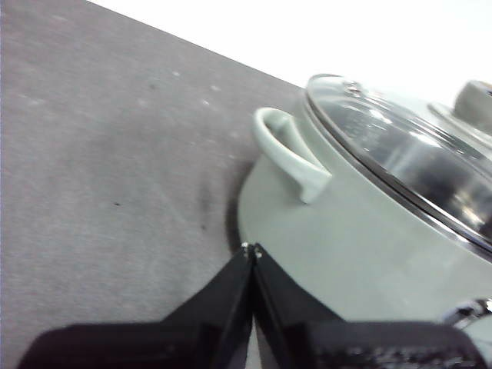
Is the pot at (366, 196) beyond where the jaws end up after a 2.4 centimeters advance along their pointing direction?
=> Yes
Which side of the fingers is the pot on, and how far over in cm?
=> Looks like 6.2 centimeters to the right.
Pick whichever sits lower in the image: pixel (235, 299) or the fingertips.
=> In the image, pixel (235, 299) appears lower than the fingertips.
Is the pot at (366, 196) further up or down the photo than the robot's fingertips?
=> In the photo, the pot at (366, 196) appears further up.
